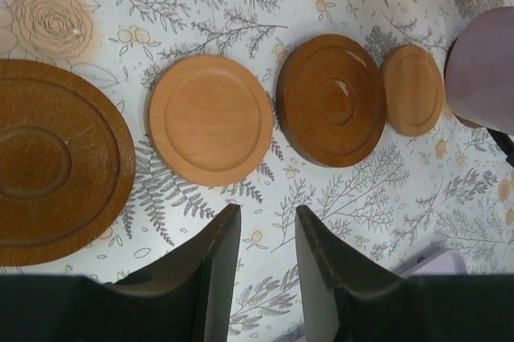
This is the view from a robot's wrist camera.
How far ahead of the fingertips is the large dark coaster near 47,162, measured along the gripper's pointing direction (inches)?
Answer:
about 1.7in
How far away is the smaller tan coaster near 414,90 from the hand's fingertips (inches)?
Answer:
about 10.1in
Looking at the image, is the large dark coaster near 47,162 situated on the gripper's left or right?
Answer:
left
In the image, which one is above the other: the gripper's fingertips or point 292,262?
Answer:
the gripper's fingertips
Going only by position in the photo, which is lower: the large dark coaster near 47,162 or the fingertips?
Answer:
the fingertips
